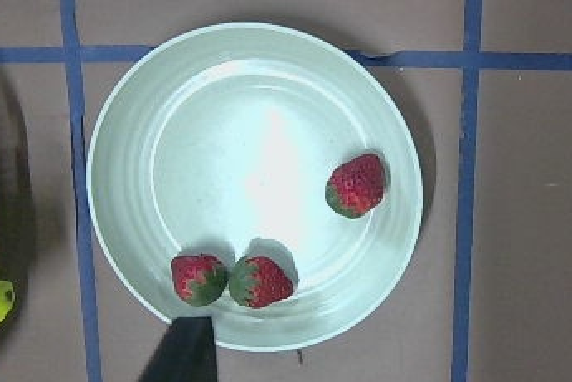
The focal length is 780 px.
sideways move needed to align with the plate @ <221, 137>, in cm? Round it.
left by 12
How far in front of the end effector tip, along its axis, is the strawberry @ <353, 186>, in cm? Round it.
27
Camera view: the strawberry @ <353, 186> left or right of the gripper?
left
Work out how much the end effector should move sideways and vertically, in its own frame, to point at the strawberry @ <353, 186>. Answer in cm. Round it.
left by 4, down by 4
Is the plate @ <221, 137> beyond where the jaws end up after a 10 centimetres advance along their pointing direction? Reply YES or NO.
YES.
